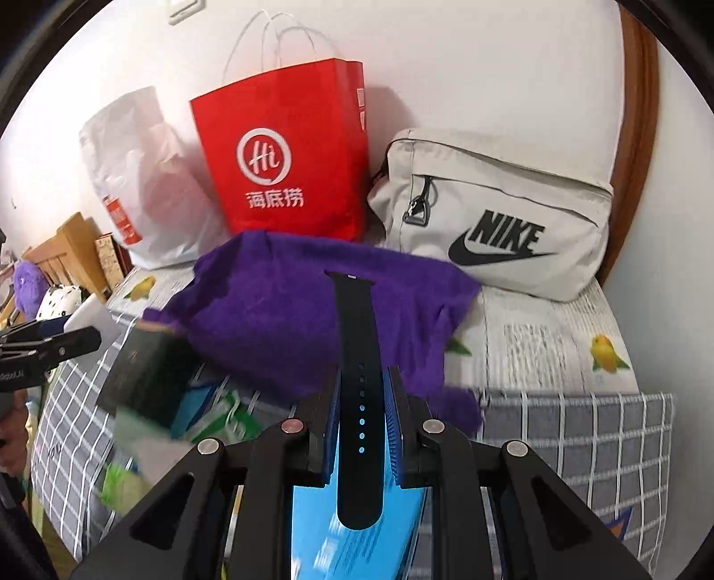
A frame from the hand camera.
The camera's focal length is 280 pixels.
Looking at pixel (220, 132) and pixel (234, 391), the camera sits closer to pixel (234, 391).
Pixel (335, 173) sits 316 millimetres from the camera.
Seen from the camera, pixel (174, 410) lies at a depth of 230 millimetres.
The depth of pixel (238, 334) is 297 millimetres.
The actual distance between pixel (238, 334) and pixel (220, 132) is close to 281 millimetres.
